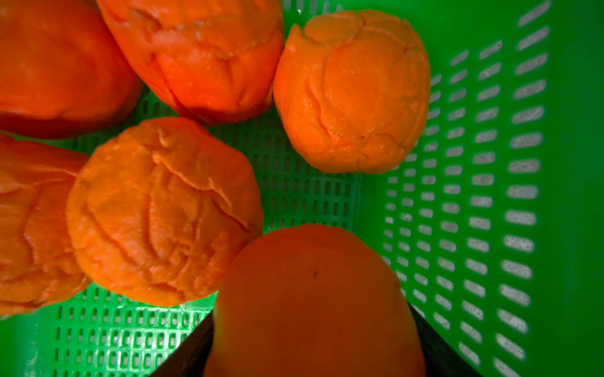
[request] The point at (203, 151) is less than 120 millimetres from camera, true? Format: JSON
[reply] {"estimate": true}
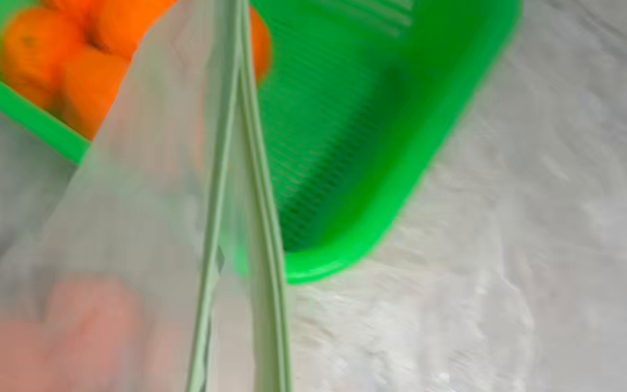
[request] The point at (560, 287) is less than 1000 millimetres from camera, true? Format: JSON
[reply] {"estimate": true}
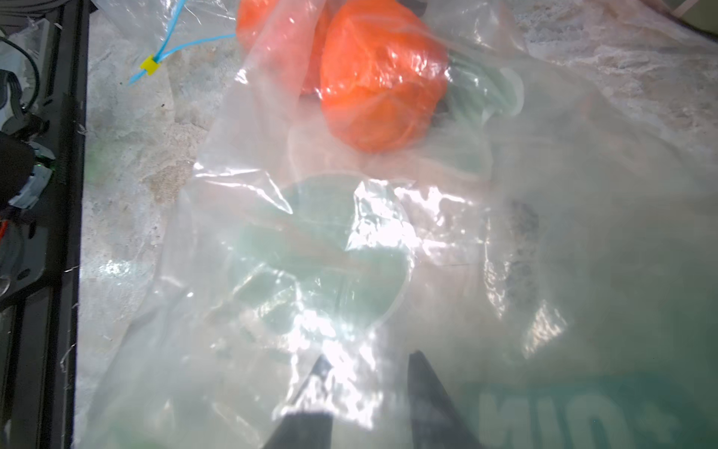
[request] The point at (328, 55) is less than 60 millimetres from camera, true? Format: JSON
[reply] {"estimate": false}
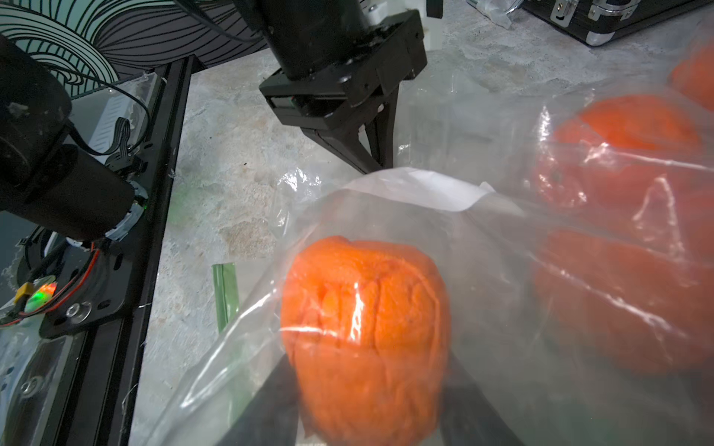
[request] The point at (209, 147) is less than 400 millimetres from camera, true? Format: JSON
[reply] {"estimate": true}
